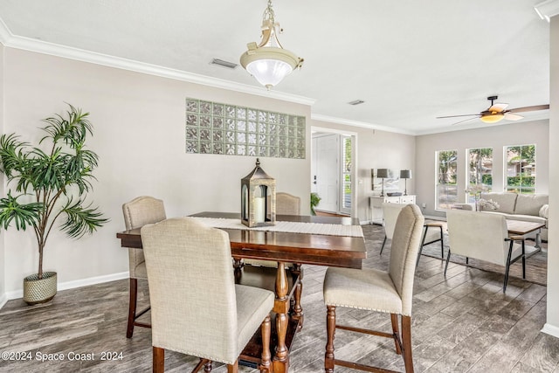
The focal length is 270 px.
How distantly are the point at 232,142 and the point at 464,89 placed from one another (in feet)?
11.5

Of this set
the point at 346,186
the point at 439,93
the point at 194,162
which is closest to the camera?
the point at 194,162

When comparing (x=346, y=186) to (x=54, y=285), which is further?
(x=346, y=186)

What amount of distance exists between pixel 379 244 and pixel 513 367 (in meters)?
3.02

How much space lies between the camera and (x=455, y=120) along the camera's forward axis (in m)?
6.11

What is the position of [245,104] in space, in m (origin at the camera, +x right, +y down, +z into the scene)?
(-0.49, -1.20, 3.88)

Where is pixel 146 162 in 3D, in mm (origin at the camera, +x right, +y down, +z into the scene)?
(-1591, -292, 3176)

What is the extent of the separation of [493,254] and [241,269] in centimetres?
270

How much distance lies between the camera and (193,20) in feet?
7.37

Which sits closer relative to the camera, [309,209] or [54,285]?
[54,285]

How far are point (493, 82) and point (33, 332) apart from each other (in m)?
5.67

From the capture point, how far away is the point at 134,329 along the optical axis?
209 centimetres

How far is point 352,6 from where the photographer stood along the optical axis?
2.05 m

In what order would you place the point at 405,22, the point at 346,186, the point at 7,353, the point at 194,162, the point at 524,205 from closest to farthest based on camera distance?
the point at 7,353 → the point at 405,22 → the point at 194,162 → the point at 524,205 → the point at 346,186

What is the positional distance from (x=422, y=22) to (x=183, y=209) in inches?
125

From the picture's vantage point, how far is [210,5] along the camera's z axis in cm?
205

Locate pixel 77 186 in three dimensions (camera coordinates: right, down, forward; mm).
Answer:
(-2145, 0, 2820)

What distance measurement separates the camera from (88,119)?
2871 millimetres

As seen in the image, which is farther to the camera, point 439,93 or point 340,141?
point 340,141

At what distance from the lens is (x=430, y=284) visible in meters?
2.99

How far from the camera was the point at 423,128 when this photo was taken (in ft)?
23.4

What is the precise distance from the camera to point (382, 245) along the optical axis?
4191mm

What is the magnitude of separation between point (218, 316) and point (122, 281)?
96.2 inches
